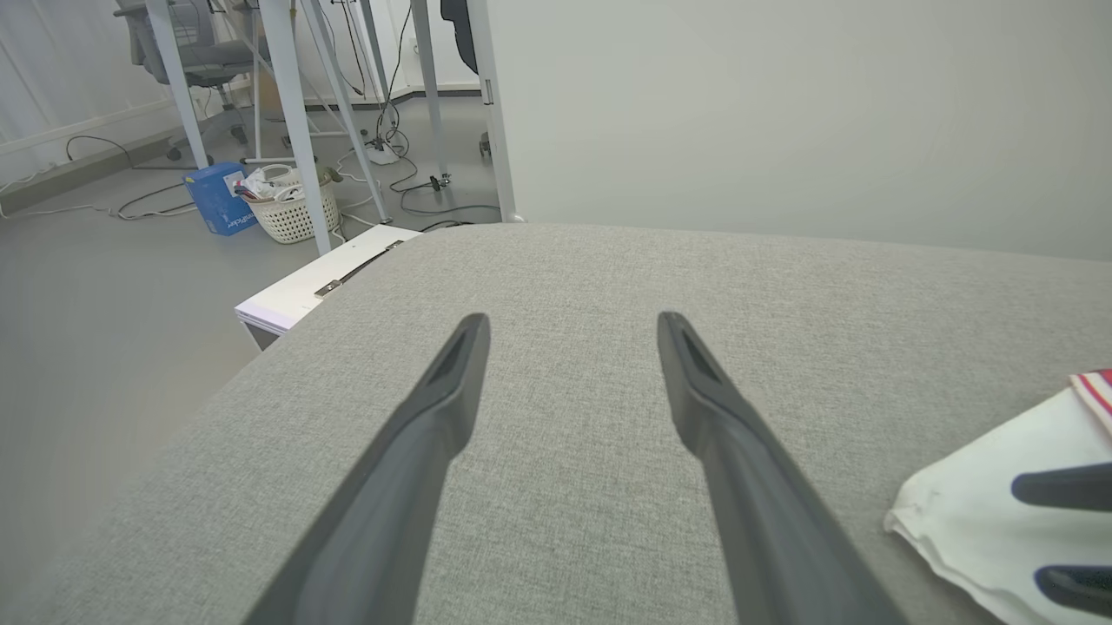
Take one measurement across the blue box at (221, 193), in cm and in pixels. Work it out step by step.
True size ≈ 21.5 cm
Edge pixels: (211, 165), (235, 233)
Size in pixels = √((235 - 211)² + (233 - 165)²) = 72 px
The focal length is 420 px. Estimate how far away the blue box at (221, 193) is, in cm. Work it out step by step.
Distance = focal length × true size / size in pixels = 420 × 21.5 / 72 = 125.4 cm
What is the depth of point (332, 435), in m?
0.231
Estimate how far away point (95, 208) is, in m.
1.762
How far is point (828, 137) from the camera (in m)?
0.505
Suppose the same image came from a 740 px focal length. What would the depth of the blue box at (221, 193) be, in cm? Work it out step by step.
Distance = focal length × true size / size in pixels = 740 × 21.5 / 72 = 221.0 cm
